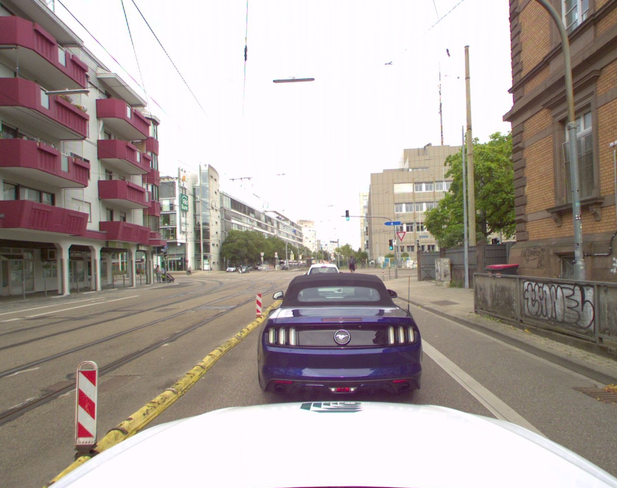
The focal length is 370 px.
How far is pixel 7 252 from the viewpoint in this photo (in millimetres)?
23325

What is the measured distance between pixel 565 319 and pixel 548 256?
17.0ft

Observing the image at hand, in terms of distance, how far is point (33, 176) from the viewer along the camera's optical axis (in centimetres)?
1953

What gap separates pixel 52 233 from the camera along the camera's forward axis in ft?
67.5

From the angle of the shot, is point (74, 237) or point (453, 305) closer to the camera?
point (453, 305)

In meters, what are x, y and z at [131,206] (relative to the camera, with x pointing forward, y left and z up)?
(29.46, 13.56, 2.74)

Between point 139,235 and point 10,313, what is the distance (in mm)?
14648

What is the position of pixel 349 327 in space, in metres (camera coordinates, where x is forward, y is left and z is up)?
(3.64, -0.42, -0.82)

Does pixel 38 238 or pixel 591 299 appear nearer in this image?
pixel 591 299

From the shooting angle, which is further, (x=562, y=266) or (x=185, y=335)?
(x=562, y=266)

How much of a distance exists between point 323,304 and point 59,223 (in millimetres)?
20633

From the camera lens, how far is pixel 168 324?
384 inches

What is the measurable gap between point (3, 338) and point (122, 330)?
8.20 feet

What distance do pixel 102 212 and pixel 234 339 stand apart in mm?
23509

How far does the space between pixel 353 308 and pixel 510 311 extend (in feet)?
17.2

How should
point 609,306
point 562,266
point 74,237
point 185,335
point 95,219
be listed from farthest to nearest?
point 95,219 > point 74,237 > point 562,266 > point 185,335 > point 609,306

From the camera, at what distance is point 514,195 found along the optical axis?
12128 millimetres

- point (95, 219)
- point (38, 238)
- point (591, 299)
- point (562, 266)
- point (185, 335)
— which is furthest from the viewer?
point (95, 219)

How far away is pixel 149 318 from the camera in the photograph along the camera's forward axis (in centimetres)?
1120

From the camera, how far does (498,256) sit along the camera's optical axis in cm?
1428

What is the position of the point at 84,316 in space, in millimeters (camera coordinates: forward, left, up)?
(12378, 7269, -2382)

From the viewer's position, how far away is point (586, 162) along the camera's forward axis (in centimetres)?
922

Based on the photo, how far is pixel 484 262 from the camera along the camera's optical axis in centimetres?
1437
